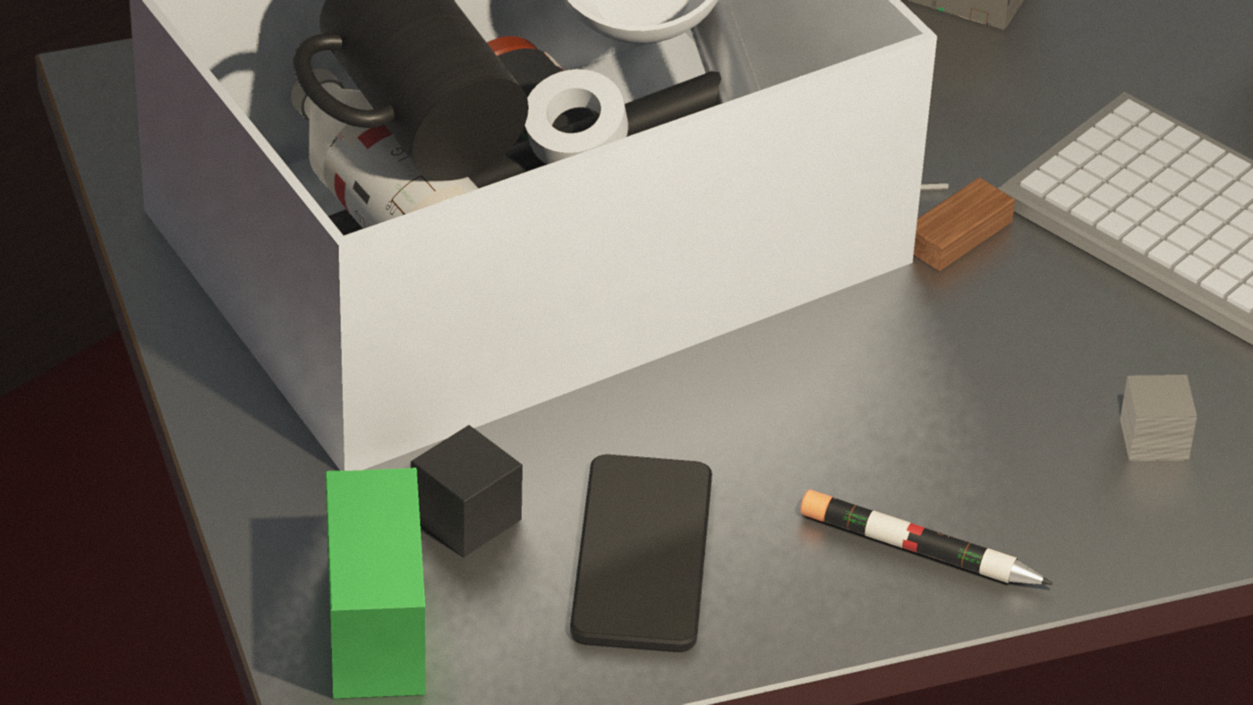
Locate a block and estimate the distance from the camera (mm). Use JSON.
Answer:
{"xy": [961, 223], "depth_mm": 2269}

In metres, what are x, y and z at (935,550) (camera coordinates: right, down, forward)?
(0.169, 0.108, 2.079)

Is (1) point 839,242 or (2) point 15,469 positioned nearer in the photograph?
(1) point 839,242

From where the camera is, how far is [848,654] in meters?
2.033

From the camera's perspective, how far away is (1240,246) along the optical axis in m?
2.269

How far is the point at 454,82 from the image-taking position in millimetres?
2093

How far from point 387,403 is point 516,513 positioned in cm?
9.4

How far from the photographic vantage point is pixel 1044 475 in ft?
7.018

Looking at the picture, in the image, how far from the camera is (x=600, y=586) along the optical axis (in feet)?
6.735

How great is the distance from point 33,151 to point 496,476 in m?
1.325

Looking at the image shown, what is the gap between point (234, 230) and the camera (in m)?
2.149

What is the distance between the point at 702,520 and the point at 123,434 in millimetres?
1397

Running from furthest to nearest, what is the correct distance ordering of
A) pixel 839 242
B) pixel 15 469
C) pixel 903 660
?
pixel 15 469 > pixel 839 242 > pixel 903 660

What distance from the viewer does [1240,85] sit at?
2.407 m

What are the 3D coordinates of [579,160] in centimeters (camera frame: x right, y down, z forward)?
(-2.5, -10.4, 206.4)

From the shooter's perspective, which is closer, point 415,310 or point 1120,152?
point 415,310

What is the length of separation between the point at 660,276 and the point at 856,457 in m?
0.151

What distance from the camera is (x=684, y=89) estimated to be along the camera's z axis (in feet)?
7.256
